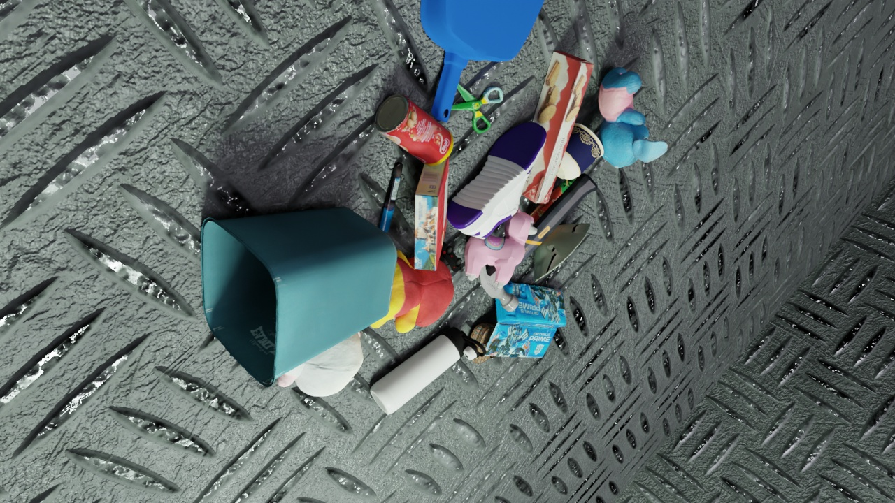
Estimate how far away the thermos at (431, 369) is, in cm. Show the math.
Edge pixels: (375, 402), (470, 338)
Actual size across the line of sight ~ 23.2 cm
Size in pixels = sqrt((470 - 375)**2 + (402 - 338)**2) = 115 px
Focal length ~ 640 px
Depth = focal length * actual size / size in pixels = 640 * 23.2 / 115 = 129.1 cm
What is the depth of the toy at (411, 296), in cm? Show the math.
Edge pixels: (401, 251), (373, 328)
Actual size across the line of sight ~ 14.2 cm
Size in pixels = sqrt((401 - 373)**2 + (328 - 251)**2) = 82 px
Depth = focal length * actual size / size in pixels = 640 * 14.2 / 82 = 110.8 cm
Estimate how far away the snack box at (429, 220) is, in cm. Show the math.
Edge pixels: (432, 164), (427, 270)
Actual size across the line of sight ~ 17.6 cm
Size in pixels = sqrt((432 - 427)**2 + (270 - 164)**2) = 106 px
Depth = focal length * actual size / size in pixels = 640 * 17.6 / 106 = 106.3 cm
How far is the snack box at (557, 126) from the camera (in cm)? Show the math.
Edge pixels: (574, 56), (529, 200)
Actual size across the line of sight ~ 28.2 cm
Size in pixels = sqrt((574 - 529)**2 + (200 - 56)**2) = 151 px
Depth = focal length * actual size / size in pixels = 640 * 28.2 / 151 = 119.5 cm
